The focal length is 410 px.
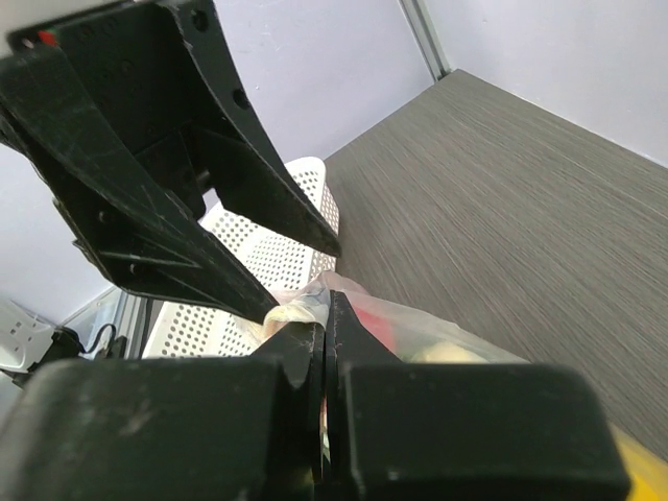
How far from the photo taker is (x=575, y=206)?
411 mm

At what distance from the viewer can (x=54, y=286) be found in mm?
877

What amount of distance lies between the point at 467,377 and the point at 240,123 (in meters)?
0.16

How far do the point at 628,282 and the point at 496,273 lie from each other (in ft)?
0.36

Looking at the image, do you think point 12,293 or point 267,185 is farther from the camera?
point 12,293

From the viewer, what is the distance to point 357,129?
0.83m

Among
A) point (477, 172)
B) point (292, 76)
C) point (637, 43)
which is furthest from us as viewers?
point (292, 76)

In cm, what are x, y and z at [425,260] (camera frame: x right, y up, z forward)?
(10.4, -1.2, 47.3)

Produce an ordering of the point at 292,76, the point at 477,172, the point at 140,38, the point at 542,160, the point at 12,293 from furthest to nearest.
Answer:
1. the point at 12,293
2. the point at 292,76
3. the point at 477,172
4. the point at 542,160
5. the point at 140,38

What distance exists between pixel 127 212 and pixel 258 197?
64 mm

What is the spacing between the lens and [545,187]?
1.469 ft

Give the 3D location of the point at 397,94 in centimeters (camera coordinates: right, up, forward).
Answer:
(12.2, 30.7, 80.5)

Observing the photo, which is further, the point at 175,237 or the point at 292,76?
the point at 292,76

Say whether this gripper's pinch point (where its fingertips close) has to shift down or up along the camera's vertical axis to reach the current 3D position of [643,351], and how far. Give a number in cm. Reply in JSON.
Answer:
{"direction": "down", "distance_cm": 5.8}

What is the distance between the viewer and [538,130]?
51.1cm

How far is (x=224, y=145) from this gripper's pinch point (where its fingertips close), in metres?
0.09

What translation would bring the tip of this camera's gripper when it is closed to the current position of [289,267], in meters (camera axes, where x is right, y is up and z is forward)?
(-0.064, -0.008, 0.452)

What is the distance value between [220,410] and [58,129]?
0.432 feet

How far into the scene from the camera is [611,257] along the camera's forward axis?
1.176 ft

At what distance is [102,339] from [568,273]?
2.502 ft

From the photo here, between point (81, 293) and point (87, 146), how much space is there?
0.92 m

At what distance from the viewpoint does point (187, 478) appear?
0.095 ft

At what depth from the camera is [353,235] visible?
574 mm

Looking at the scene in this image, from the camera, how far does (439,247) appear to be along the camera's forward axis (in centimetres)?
47.3

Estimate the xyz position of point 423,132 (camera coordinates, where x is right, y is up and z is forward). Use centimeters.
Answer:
(13.9, 18.7, 64.7)

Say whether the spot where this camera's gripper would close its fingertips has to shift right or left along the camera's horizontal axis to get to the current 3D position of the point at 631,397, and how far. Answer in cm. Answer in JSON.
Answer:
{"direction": "right", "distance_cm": 21.4}

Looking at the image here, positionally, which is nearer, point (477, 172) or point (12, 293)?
point (477, 172)
